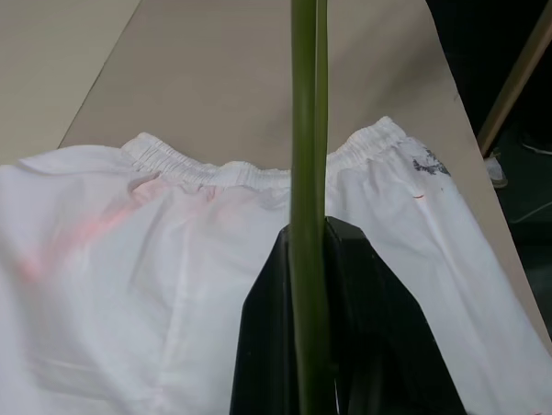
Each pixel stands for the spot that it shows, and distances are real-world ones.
- Any idea how far point (212, 378) is from point (407, 15)?
- 17.8 inches
- Which one is more in the foreground, point (212, 378) or point (407, 15)?
- point (212, 378)
- Report the depth value at point (152, 303).
- 8.9 inches
- Please identify which of point (197, 74) and point (257, 190) is nearest the camera.
- point (257, 190)
- Distance of point (405, 61) from the lens?
- 15.1 inches
